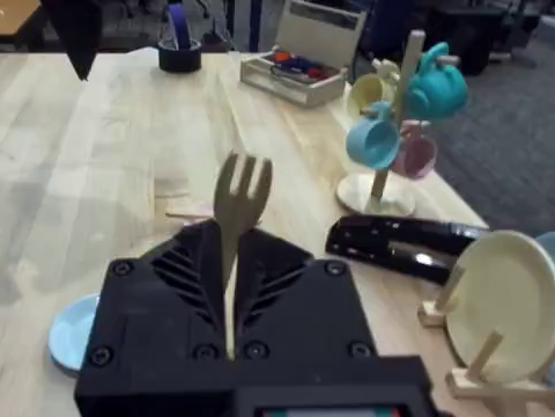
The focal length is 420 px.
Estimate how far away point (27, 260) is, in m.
0.440
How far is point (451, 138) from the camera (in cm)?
259.0
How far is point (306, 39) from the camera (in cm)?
85.1
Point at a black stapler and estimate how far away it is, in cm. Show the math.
Pixel: (414, 247)
Edge pixels: (402, 272), (409, 219)
Apparent size = √((409 − 402)² + (272 − 219)²) = 53 px
Actual size ≈ 5.8 cm
Distance = focal length × actual size ÷ apparent size = 420 × 5.8 ÷ 53 = 46.0 cm
